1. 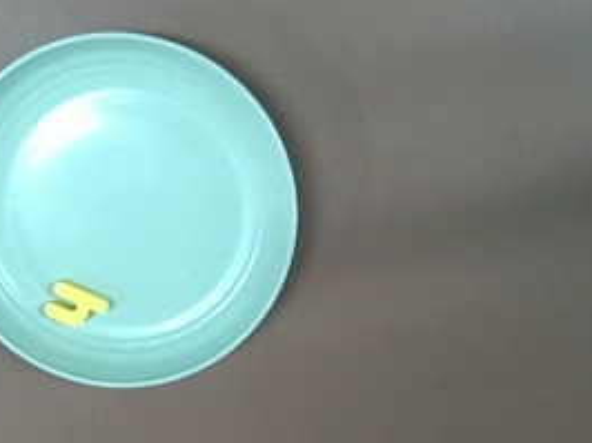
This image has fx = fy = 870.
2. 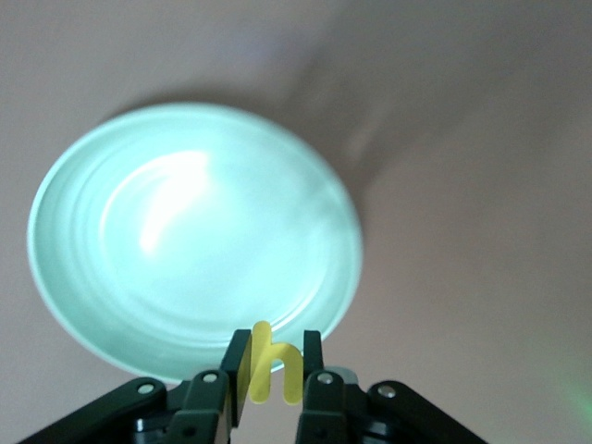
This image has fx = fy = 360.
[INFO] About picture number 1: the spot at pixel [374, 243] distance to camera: 514 mm
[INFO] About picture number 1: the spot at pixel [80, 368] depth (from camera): 493 mm
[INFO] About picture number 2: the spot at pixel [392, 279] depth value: 275 mm
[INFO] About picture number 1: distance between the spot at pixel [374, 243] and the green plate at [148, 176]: 138 mm
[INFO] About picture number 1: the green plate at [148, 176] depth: 490 mm
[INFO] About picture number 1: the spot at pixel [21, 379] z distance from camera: 511 mm
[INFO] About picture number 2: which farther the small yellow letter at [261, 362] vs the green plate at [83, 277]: the green plate
